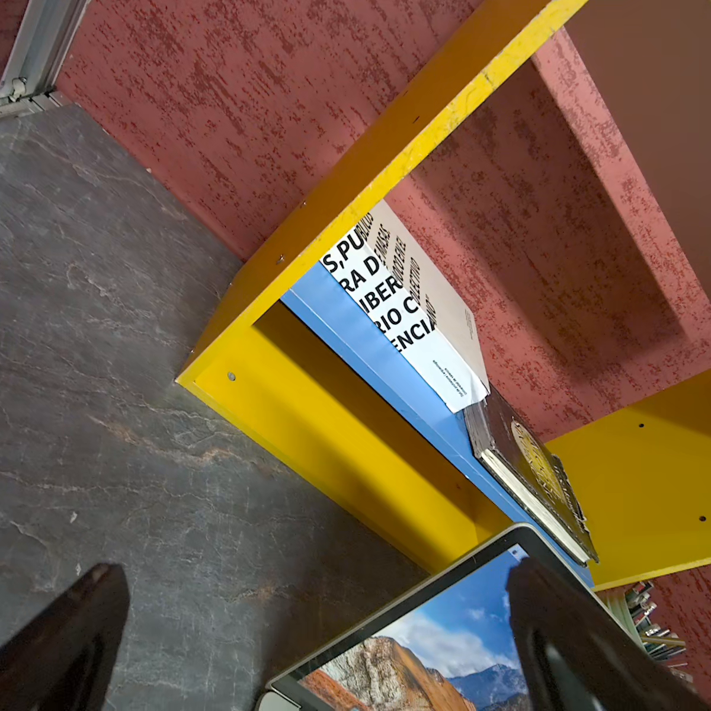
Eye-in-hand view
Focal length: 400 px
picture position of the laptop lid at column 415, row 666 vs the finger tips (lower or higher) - Lower.
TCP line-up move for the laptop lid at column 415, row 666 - Right by 6.6 centimeters, down by 20.3 centimeters.
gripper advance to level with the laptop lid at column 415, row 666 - 8.5 centimeters.
